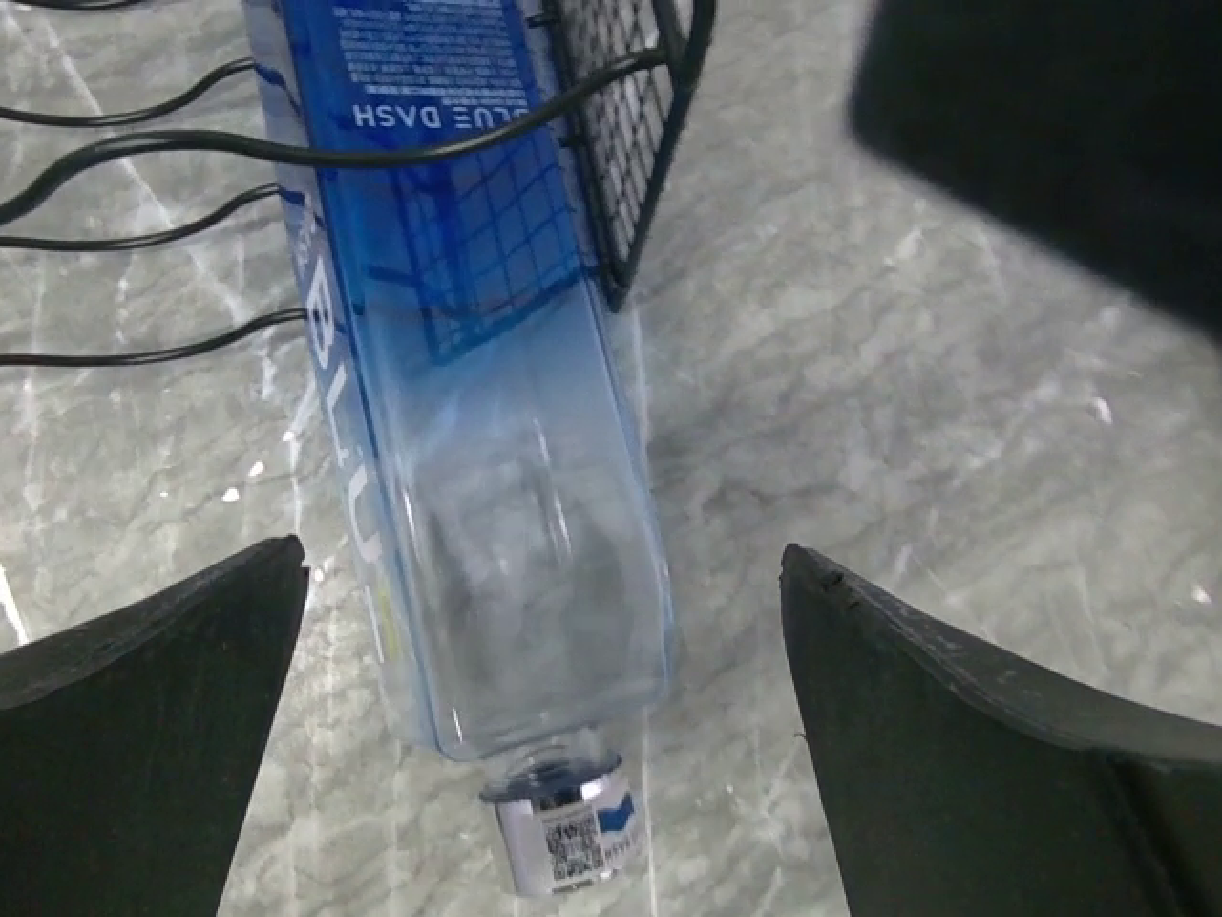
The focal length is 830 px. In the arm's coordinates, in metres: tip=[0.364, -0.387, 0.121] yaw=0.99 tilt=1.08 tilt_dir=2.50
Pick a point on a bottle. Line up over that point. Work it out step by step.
Bottle: at (484, 438)
Where the gripper would land: (534, 566)
Error right in the picture ≈ -0.011 m
Error up in the picture ≈ 0.026 m
Picture right, in the arm's axes = (cos(yaw), sin(yaw)) = (cos(0.99), sin(0.99)) = (0.549, 0.836)
Picture up, in the arm's axes = (-sin(yaw), cos(yaw)) = (-0.836, 0.549)
Move = error right × picture right + error up × picture up = -0.011 × (0.549, 0.836) + 0.026 × (-0.836, 0.549) = (-0.028, 0.005) m
Target = tip + move = (0.364, -0.387) + (-0.028, 0.005) = (0.336, -0.382) m
Distance to move = √((-0.028)² + 0.005²) = 0.028 m
Already lined up (within 0.02 m)? 0.028 ≥ 0.02, so no
